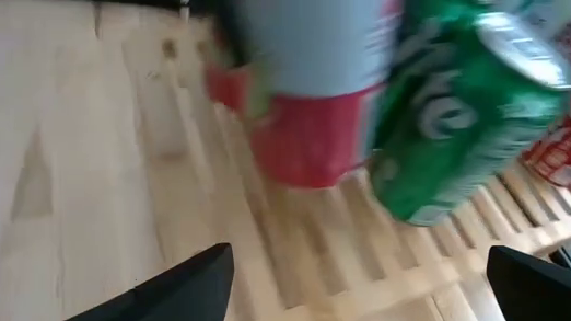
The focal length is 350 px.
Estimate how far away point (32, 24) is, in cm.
44.9
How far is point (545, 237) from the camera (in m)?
0.29
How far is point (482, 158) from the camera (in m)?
0.18
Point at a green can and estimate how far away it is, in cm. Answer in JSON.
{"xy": [486, 102], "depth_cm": 16.0}
